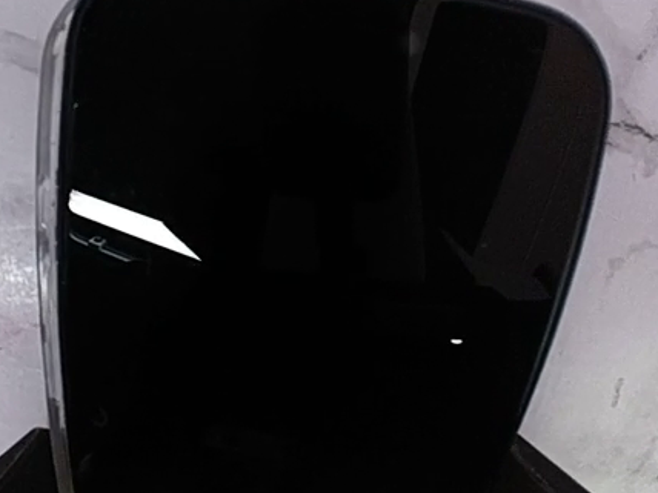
the spot at pixel (529, 151) observed depth ... 0.084 metres.
depth of the spot at pixel (591, 269) ... 0.096 metres.
range the spot at pixel (545, 350) to the spot at pixel (529, 151) ... 0.039 metres.
the spot at pixel (545, 350) depth (from camera) ... 0.097 metres.
the spot at pixel (506, 318) depth (from camera) ... 0.091 metres.
the spot at pixel (611, 318) camera range ... 0.100 metres.
